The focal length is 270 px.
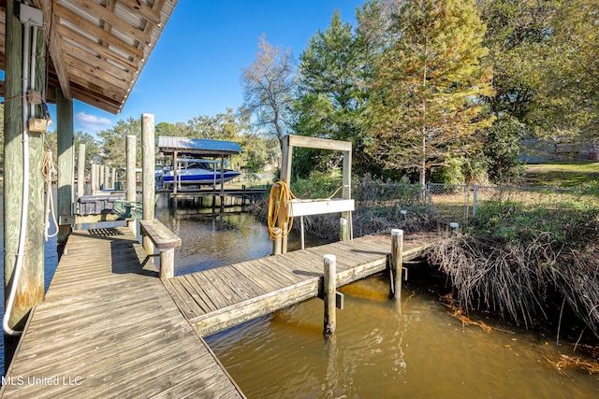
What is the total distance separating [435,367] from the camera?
11.2ft

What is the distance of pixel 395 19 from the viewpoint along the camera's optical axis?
29.9 feet

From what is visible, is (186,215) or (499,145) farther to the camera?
(186,215)

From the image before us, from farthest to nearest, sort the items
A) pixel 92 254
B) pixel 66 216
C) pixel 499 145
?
pixel 499 145
pixel 66 216
pixel 92 254

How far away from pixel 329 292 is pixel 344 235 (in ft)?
8.49

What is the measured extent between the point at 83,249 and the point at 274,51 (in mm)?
18526

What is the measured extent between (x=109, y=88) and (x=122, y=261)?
337 centimetres

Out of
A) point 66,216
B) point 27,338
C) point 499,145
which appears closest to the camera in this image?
point 27,338

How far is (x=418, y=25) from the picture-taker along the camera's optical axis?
864 cm

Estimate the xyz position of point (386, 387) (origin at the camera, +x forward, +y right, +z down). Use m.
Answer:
(3.13, 1.00, 2.18)

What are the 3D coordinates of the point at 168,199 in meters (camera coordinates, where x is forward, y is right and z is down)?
(18.92, -9.21, 0.00)

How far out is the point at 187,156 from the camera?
24.0m

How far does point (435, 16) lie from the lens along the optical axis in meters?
8.34

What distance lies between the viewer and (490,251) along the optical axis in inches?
214

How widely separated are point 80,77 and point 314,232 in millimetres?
8352

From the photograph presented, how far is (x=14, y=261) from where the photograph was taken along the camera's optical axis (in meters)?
2.53

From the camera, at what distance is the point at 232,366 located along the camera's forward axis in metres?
3.54

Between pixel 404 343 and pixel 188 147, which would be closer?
pixel 404 343

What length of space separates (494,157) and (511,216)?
6800 mm

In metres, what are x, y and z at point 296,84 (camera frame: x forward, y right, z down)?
(19.02, -0.23, -8.11)

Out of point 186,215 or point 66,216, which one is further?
point 186,215

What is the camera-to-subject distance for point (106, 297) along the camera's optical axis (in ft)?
10.3

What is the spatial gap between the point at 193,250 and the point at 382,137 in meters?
7.82
